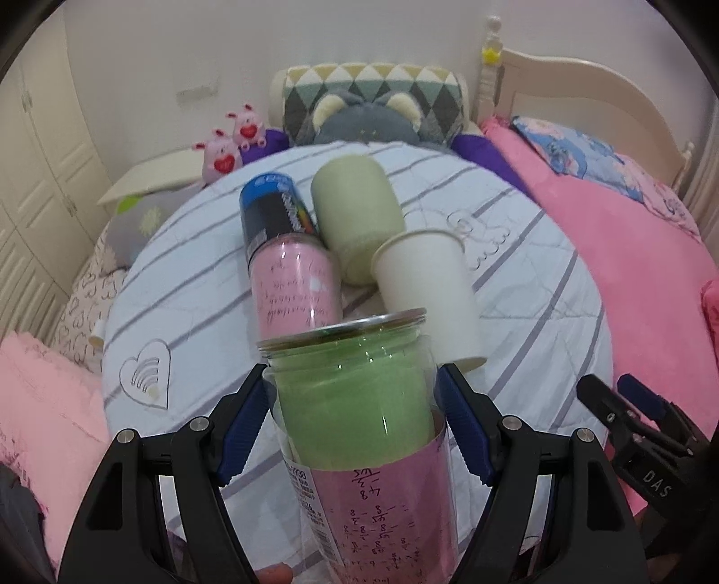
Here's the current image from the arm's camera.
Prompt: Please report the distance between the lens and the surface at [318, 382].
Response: 81 mm

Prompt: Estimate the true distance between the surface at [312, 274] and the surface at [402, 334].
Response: 95 mm

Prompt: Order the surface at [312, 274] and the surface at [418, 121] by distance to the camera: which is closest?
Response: the surface at [312, 274]

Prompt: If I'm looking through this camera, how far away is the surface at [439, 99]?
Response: 774 mm

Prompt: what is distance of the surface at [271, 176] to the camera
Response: 241 mm

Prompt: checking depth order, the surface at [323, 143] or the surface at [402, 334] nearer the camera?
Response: the surface at [402, 334]

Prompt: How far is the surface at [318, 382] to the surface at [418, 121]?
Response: 936 mm

